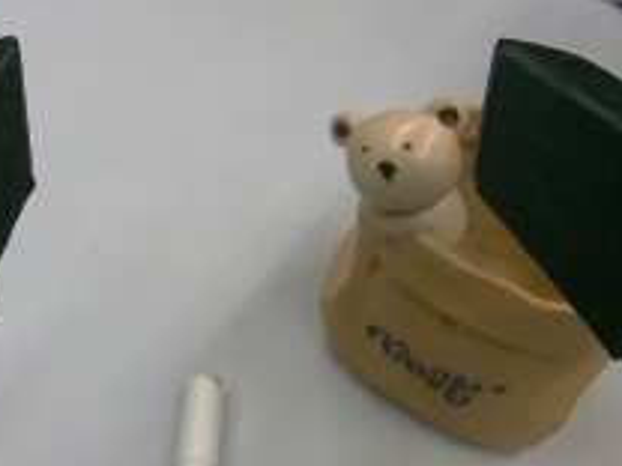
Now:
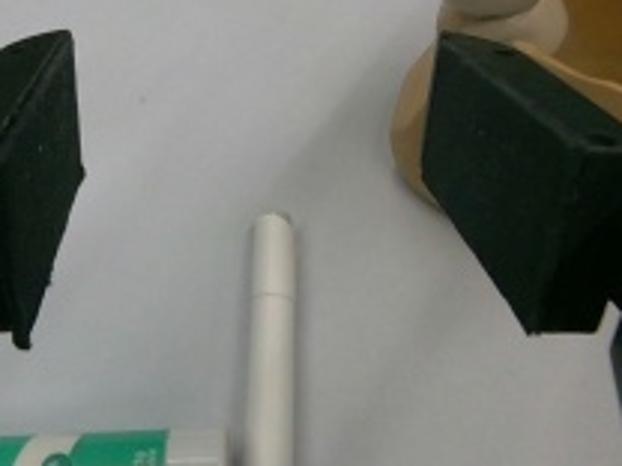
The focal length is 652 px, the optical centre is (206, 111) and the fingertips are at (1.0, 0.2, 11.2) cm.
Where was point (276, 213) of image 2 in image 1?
[207, 375]
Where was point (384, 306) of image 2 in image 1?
out of view
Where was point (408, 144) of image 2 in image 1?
[337, 315]
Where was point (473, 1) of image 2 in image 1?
[384, 197]
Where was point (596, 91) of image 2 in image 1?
[489, 285]
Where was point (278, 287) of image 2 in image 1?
[203, 454]
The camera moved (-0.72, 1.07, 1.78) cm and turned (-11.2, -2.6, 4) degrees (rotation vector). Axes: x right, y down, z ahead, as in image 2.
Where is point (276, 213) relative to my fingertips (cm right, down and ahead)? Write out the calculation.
Match in image 1: (207, 375)
Lens distortion: small
With the camera's turn undone = (207, 375) rotated by (11.2, 2.6, -4) degrees = (249, 235)
Shift in x = 249 − 276 = -27 px
Pixels from centre = 249 − 206 = 43 px
Depth = (focal length × move right − pixels from centre × move ahead) / shift = (652 × (-0.72) − 43 × 1.78) / (-27) = (-469.44 − 76.54) / (-27) = -545.98 / (-27) = 20.2 cm
Right of the camera = (x − centre x) × depth / focal length = (276 − 206) × 20.2 / 652 = 2.2 cm
Down from the camera = (y − centre y) × depth / focal length = (213 − 111) × 20.2 / 652 = 3.2 cm
Offset = (right, down, depth) − fingertips = (2.2, 3.2, 20.2) − (1.0, 0.2, 11.2) = (1.2, 3.0, 9.0) cm
Between the fingers? no
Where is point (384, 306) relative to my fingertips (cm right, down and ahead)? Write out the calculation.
Match in image 1: out of view, so can't triangulate
Depth by eye ≈ 19.0 cm
Right of the camera = (x − centre x) × depth / focal length = (384 − 206) × 19.0 / 652 = 5.2 cm
Down from the camera = (y − centre y) × depth / focal length = (306 − 111) × 19.0 / 652 = 5.7 cm
Offset = (right, down, depth) − fingertips = (5.2, 5.7, 19.0) − (1.0, 0.2, 11.2) = (4.2, 5.5, 7.8) cm
Between the fingers? no
